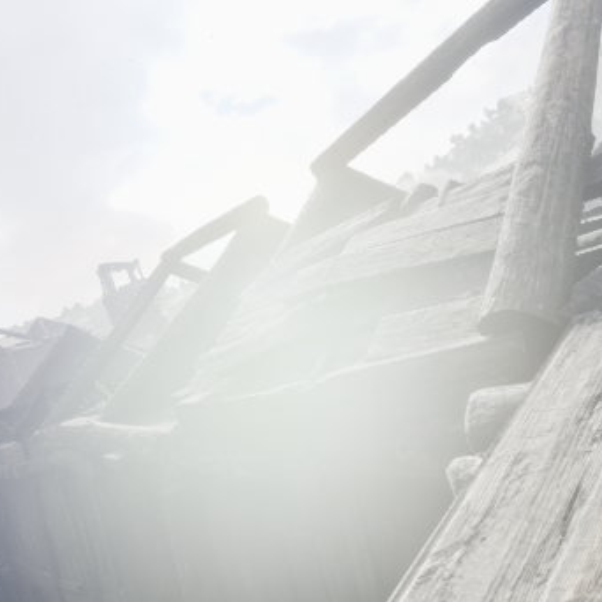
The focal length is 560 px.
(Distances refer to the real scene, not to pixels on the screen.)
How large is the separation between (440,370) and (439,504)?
3.22ft

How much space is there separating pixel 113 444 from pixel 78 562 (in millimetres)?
4570

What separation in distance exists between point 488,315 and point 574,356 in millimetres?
669

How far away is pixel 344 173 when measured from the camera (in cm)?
979

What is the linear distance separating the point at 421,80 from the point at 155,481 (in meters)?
7.22

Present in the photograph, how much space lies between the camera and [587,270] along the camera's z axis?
523 cm

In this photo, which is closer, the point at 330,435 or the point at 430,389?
the point at 430,389

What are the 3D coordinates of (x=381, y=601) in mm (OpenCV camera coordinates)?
(577, 2203, 4523)

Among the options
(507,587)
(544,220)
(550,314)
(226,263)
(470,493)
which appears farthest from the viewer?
(226,263)

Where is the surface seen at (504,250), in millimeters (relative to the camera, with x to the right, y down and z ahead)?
(1236, -326, 3521)

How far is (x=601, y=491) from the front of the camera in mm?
1793

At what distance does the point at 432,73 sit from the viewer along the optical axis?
25.0 ft

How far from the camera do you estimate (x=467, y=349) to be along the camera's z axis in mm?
3419

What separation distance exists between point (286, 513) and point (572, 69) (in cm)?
450

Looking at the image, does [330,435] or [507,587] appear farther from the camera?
[330,435]

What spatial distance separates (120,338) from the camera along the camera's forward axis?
553 inches

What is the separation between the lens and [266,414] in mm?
5138

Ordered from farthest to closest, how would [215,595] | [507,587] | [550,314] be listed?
[215,595], [550,314], [507,587]

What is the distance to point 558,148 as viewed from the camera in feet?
12.8

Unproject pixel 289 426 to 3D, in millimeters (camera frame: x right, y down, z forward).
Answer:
(-115, 1039, 4928)

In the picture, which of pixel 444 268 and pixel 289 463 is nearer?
pixel 444 268

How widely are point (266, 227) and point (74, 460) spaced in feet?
18.4

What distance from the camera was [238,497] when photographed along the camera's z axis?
5.87 m
